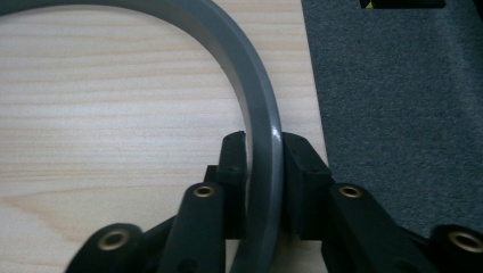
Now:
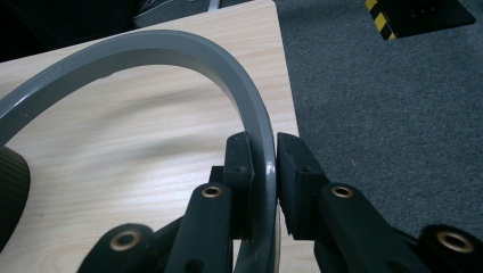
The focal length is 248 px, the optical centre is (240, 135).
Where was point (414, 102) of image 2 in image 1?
[378, 76]
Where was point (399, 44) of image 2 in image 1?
[374, 15]
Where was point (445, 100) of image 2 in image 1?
[406, 78]
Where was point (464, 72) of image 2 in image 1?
[426, 54]
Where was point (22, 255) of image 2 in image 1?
out of view
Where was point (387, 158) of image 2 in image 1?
[346, 127]
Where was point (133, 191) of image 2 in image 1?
[31, 96]
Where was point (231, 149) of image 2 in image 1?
on the gripper
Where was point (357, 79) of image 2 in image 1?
[329, 43]
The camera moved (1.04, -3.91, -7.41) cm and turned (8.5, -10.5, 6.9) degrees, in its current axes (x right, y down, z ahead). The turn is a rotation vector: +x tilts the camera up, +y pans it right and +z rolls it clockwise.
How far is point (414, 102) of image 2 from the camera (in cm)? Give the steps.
In image 1: (378, 76)
Lens distortion: small
With the camera's turn undone = (378, 76) rotated by (-8.5, 10.5, -6.9) degrees = (432, 88)
Disparity in x = 432 - 414 = 18 px
Pixels from centre = 432 - 240 = 192 px
Depth = (focal length × move right - pixels from centre × move ahead) / disparity = (248 × 1.04 - 192 × (-7.41)) / 18 = (257.92 - (-1422.72)) / 18 = 1680.64 / 18 = 93.4 cm
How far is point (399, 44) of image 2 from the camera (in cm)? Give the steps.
In image 1: (374, 15)
Lens distortion: small
With the camera's turn undone = (374, 15) rotated by (-8.5, 10.5, -6.9) degrees = (413, 28)
Disparity in y = 28 - 44 = -16 px
Pixels from centre = 28 - 135 = -107 px
Depth = (focal length × move down - pixels from centre × move ahead) / disparity = (248 × (-3.91) - (-107) × (-7.41)) / (-16) = (-969.68 - 792.87) / (-16) = -1762.55 / (-16) = 110.2 cm
